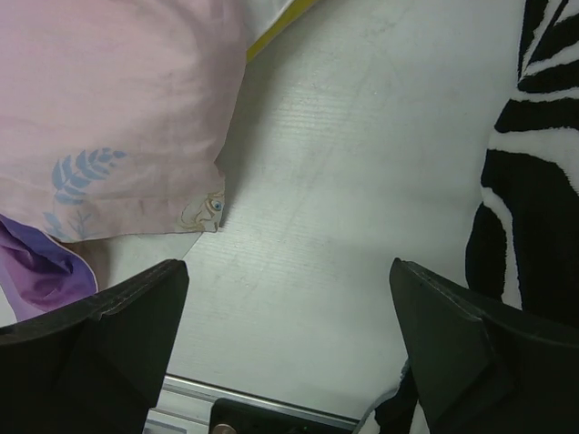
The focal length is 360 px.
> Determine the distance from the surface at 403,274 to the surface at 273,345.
9.9 inches
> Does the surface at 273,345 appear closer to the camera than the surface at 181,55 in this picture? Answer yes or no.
No
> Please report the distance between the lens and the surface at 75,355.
2.8 inches
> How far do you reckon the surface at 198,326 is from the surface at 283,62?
10.4 inches
